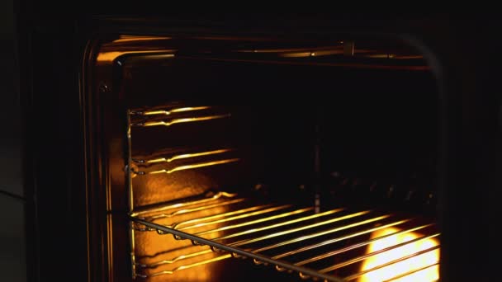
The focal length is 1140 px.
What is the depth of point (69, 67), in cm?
160.8
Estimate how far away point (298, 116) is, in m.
2.000
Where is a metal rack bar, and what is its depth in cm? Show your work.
Pixel: (286, 231)
Opposite edges: (213, 239), (368, 211)
Apparent size = √((368 - 213)² + (239 - 211)²) = 158 px
Physical size ≈ 23.5 cm
Distance = focal length × physical size / apparent size = 1140 × 23.5 / 158 = 169.6 cm
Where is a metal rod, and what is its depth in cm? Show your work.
Pixel: (322, 233)
Opposite edges: (253, 250), (404, 220)
Apparent size = √((404 - 253)² + (250 - 220)²) = 154 px
Physical size ≈ 23.5 cm
Distance = focal length × physical size / apparent size = 1140 × 23.5 / 154 = 174.0 cm
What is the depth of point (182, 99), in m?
1.818
